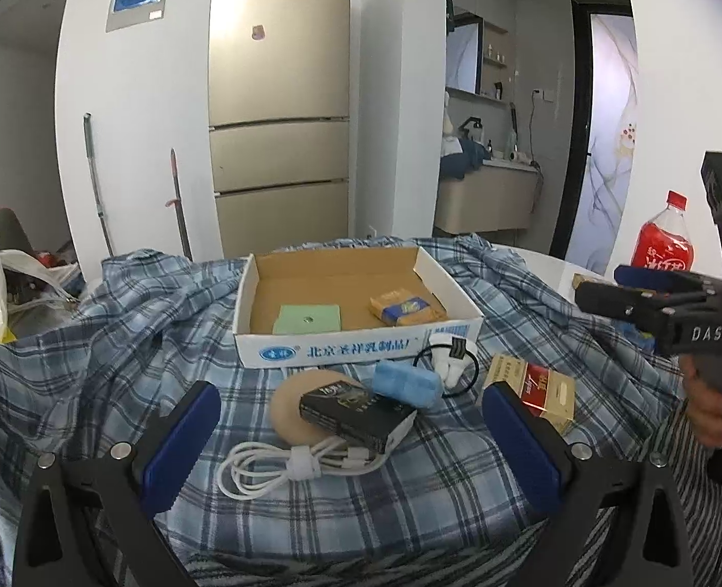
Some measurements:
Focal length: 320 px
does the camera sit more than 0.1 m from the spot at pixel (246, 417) yes
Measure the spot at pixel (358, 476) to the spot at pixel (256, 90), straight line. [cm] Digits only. 114.2
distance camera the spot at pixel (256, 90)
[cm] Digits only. 88.6
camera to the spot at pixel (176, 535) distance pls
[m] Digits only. 0.123
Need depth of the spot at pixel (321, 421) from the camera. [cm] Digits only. 18.3
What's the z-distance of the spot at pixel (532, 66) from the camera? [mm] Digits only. 1547
